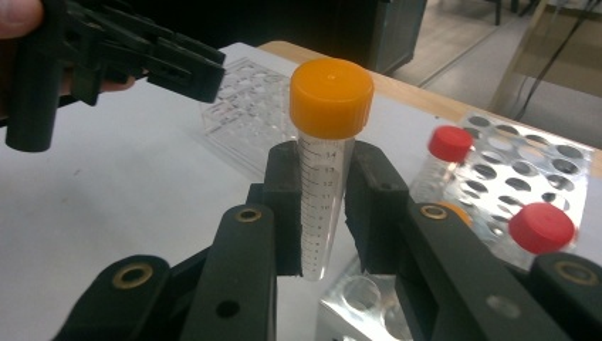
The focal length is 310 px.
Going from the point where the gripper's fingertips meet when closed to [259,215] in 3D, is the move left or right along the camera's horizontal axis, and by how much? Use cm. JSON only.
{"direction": "left", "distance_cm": 1.8}

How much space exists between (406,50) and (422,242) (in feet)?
6.958

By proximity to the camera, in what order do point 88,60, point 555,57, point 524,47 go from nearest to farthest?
point 88,60, point 555,57, point 524,47

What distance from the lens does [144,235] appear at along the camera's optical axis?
275 millimetres

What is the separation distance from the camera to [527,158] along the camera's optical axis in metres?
0.245

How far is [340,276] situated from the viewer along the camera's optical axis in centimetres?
17.1

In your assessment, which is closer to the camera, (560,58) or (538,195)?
(538,195)

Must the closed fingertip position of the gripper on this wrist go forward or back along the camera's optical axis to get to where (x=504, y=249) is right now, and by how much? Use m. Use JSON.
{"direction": "forward", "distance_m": 0.026}

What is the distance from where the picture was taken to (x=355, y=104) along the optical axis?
0.070m

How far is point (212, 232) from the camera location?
279 mm

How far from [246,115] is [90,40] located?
0.163 meters

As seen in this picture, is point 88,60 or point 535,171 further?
point 535,171

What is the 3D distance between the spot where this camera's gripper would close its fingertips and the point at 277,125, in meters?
0.183

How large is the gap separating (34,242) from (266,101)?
0.793ft

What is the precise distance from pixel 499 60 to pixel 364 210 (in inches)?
109.29

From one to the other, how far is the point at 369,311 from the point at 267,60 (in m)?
0.480

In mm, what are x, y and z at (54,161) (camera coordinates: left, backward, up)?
(277, -344, 10)

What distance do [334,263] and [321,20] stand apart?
1.294 meters

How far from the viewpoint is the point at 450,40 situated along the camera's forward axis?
255.1 centimetres

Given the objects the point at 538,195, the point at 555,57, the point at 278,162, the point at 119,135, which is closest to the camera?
the point at 278,162

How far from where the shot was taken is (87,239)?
0.271 meters

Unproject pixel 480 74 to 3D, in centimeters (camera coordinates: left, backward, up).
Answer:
(-123.7, -210.8, 65.8)

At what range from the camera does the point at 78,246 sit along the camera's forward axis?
0.870 ft

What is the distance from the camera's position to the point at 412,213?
0.239 feet

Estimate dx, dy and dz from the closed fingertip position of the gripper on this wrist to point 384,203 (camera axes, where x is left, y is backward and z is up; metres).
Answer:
(-0.012, 0.036, -0.002)

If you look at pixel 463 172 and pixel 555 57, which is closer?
pixel 463 172

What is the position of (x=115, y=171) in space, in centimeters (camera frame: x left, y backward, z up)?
(20.2, -33.5, -0.1)
